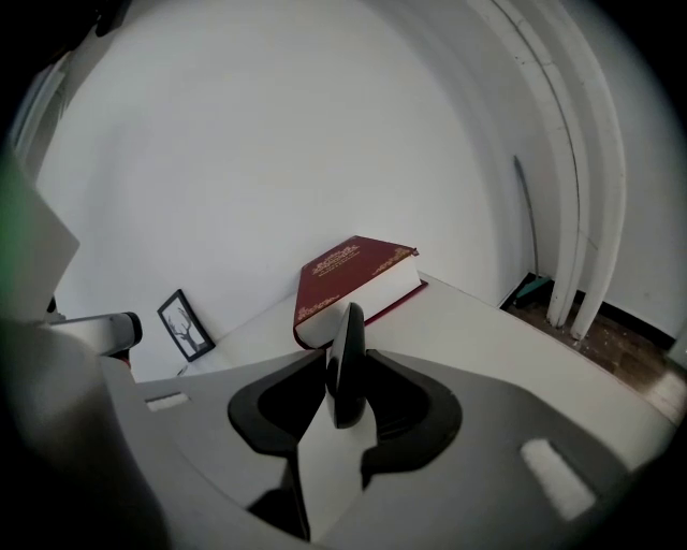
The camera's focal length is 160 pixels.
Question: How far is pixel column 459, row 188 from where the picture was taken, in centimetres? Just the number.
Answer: 47.7

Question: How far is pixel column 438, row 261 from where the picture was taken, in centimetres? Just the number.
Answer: 53.1

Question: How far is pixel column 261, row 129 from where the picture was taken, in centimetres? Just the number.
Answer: 31.0

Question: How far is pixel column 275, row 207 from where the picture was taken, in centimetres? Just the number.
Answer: 37.8

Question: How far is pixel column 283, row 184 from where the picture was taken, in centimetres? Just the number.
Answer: 36.6

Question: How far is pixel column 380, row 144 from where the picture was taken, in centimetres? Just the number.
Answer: 38.6

